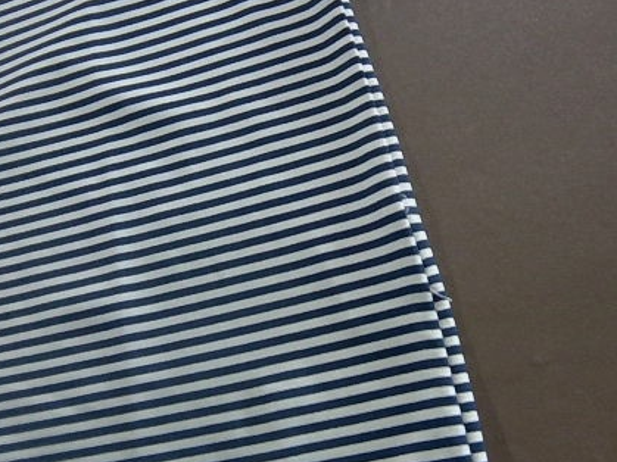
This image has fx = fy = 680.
point (492, 384) camera distance ... 22.2 centimeters
measured depth of point (69, 30) ... 30.3 centimeters
point (336, 309) observed depth ... 23.9 centimeters
